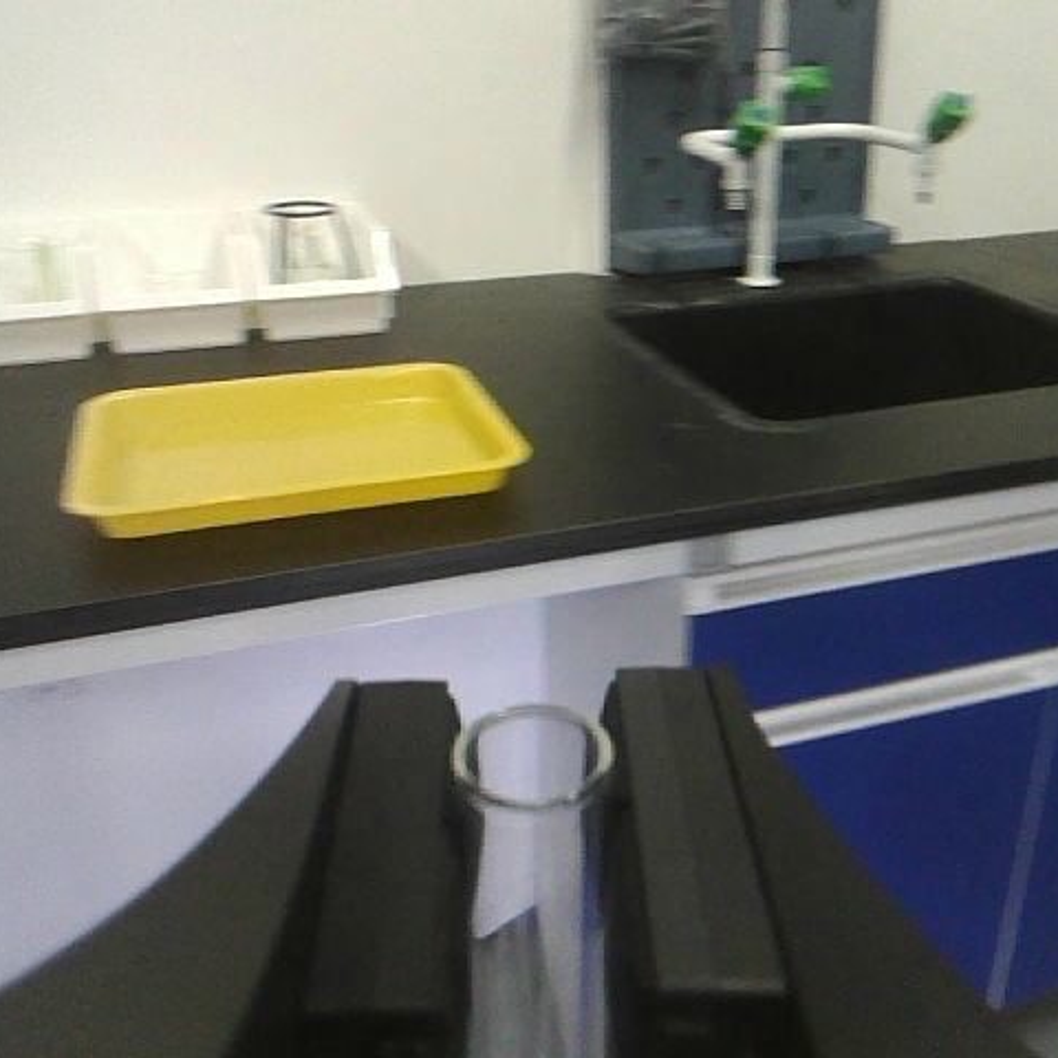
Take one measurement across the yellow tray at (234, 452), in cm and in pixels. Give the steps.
True span ≈ 34.5 cm
Edge pixels: (68, 468), (511, 427)
Span in pixels = √((511 − 68)² + (468 − 427)²) = 445 px
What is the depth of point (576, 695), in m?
1.084
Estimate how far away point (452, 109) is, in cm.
141.1
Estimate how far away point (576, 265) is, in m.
1.549
